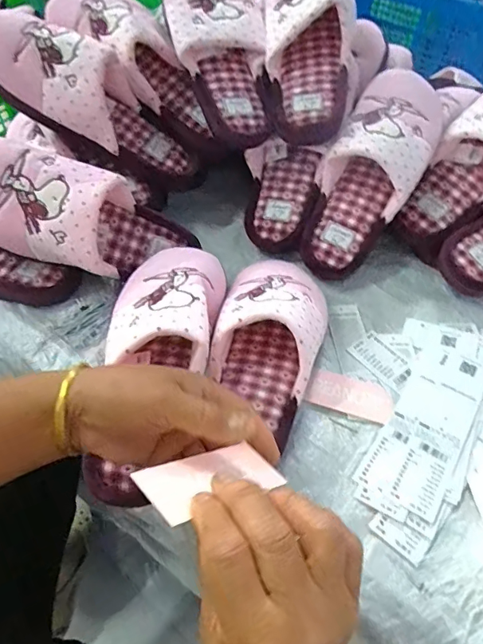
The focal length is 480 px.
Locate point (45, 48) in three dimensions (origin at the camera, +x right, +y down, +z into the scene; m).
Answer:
(-0.204, -0.286, 0.508)

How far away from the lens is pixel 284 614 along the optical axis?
0.214 metres

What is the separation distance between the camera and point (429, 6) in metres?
1.183

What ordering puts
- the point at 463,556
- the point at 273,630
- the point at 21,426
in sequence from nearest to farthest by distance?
1. the point at 273,630
2. the point at 21,426
3. the point at 463,556

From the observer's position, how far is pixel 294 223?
0.575 meters

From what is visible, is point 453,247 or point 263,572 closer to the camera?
point 263,572

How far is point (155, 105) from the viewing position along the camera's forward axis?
0.562 meters

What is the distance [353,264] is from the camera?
1.845ft

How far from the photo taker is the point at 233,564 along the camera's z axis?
0.220 meters

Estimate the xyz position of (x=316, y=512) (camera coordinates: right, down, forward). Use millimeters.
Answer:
(39, 97, 240)

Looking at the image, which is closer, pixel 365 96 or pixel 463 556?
pixel 463 556

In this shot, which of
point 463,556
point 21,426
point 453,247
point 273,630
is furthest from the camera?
point 453,247

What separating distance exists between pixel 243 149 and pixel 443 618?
505 millimetres

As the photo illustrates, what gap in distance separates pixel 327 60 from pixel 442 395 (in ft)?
1.326

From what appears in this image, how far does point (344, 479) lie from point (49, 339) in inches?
12.46

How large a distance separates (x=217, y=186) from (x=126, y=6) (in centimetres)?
21.7

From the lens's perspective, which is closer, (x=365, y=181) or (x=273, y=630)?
(x=273, y=630)

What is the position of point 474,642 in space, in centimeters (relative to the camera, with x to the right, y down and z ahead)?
(16.6, 22.8, 32.9)

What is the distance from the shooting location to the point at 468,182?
56.5cm

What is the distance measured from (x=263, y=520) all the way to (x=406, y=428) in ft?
0.825

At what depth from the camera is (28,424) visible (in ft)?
1.010

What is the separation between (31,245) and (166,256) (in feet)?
0.431

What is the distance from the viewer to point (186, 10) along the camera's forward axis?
21.97 inches
